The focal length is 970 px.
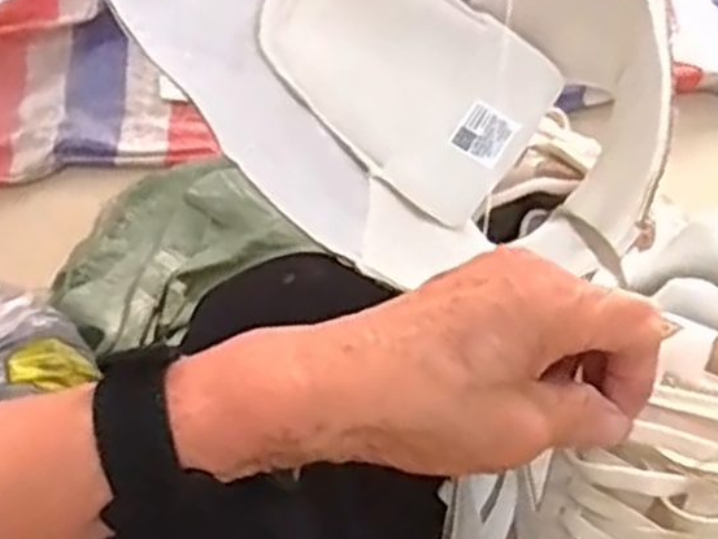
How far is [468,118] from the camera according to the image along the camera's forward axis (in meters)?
0.481

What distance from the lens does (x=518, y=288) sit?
285 millimetres

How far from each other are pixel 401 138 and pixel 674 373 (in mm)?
181

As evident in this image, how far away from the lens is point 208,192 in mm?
964

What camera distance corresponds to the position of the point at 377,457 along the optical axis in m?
0.284

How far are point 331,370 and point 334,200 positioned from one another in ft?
0.638

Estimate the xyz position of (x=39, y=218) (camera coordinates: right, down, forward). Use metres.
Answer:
(-0.318, -0.048, 0.985)

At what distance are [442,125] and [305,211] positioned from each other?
8.8 centimetres

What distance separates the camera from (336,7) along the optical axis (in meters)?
0.463

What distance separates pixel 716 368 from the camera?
0.373m

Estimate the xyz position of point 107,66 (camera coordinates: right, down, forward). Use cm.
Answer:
(-26.6, -21.2, 106.3)

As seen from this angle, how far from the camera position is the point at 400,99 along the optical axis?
47.8cm

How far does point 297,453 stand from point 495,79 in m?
0.256

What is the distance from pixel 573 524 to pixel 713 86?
740mm

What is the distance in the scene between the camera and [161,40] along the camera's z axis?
435 mm

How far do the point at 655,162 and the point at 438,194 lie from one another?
0.110m

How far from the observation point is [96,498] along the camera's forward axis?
0.906 ft

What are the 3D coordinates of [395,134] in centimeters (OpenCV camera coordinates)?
(1.8, -6.5, 48.1)
